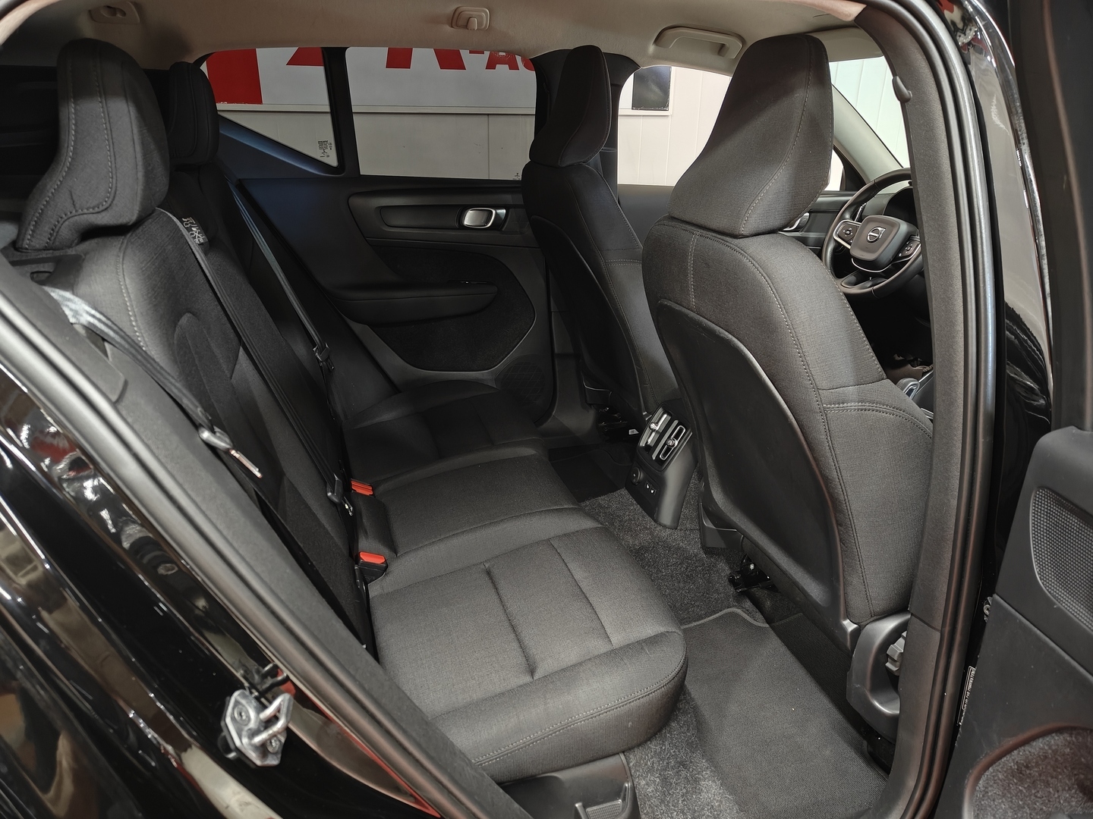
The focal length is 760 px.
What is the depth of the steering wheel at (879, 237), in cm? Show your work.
Opposite edges: (880, 175), (880, 297)
Real span ≈ 32.0 cm
Apparent span = 297 − 175 = 122 px
Distance from the camera = focal length × real span / apparent span = 760 × 32.0 / 122 = 199.3 cm
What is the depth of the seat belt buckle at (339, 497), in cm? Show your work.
Opposite edges: (335, 474), (352, 516)
Real span ≈ 7.5 cm
Apparent span = √((352 − 335)² + (516 − 474)²) = 45 px
Distance from the camera = focal length × real span / apparent span = 760 × 7.5 / 45 = 126.7 cm
